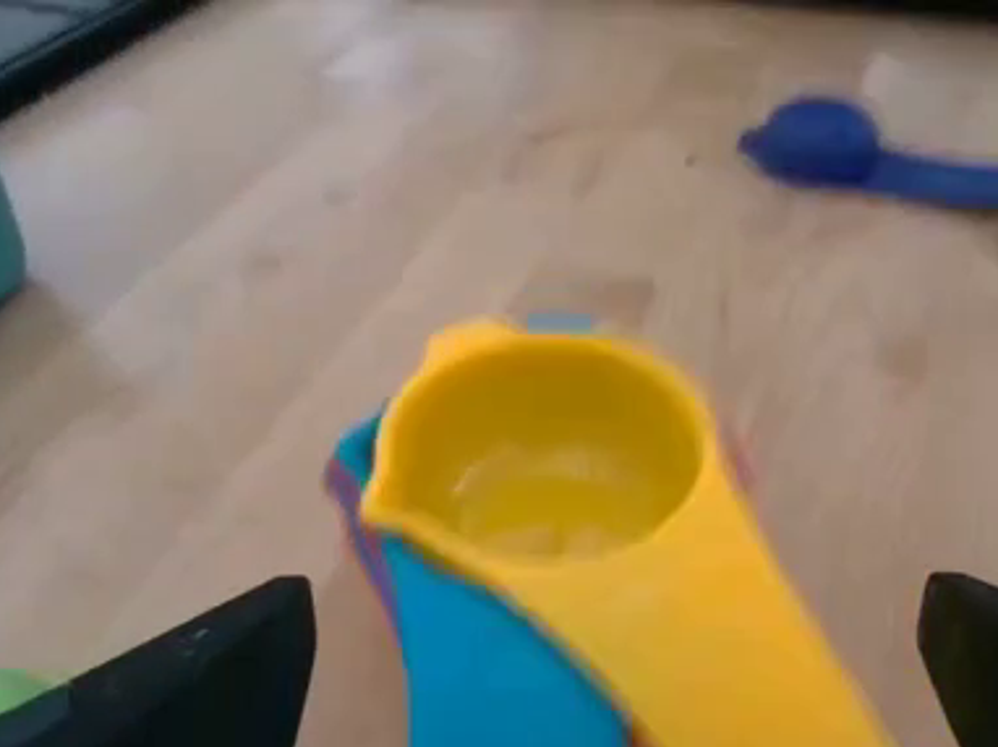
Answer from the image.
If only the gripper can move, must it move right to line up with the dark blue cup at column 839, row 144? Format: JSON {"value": true}
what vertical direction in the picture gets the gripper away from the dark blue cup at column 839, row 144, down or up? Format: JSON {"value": "down"}
